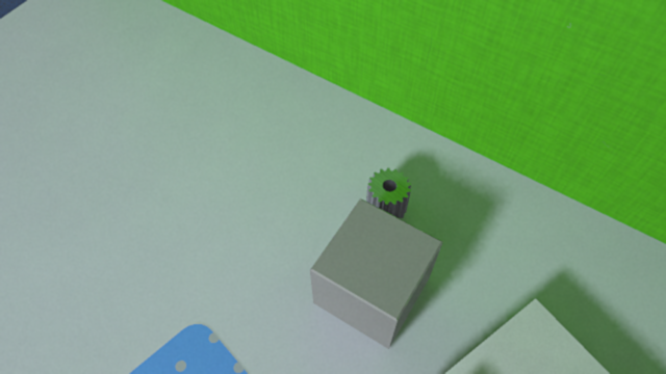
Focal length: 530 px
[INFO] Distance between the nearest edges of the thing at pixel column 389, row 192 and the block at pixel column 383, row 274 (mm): 15
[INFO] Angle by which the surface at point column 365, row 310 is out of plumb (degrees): 0
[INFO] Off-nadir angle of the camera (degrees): 32
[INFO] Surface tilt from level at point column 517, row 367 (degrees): 0
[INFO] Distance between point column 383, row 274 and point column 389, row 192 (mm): 61
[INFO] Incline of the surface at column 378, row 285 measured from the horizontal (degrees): 0
